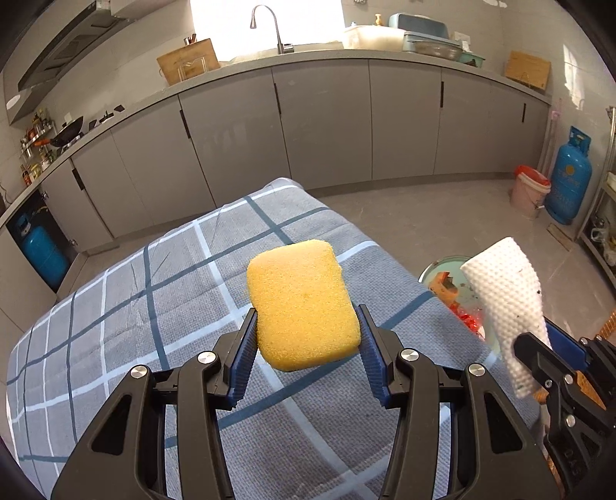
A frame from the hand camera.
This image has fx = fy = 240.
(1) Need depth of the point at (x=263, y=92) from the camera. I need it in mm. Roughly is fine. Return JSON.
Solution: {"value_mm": 828}
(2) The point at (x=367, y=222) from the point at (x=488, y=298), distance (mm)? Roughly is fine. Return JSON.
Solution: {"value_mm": 1004}
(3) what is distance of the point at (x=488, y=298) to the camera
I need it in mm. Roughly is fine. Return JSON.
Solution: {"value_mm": 115}
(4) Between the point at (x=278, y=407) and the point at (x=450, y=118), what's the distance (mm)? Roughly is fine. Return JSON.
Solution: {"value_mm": 1402}
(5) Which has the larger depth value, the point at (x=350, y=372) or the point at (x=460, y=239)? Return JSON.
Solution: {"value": "point at (x=460, y=239)"}
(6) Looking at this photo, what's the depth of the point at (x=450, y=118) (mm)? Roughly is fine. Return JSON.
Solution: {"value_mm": 949}
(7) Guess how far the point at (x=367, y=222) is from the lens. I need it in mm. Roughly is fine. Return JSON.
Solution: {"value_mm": 1088}
